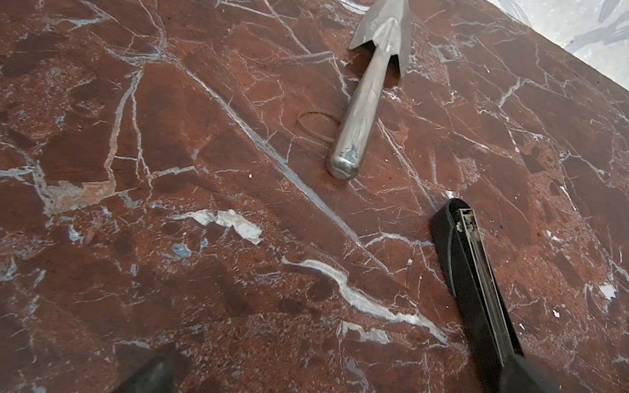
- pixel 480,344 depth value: 9in
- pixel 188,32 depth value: 11in
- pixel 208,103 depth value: 10in
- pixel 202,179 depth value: 9in
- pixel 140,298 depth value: 8in
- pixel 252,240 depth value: 9in
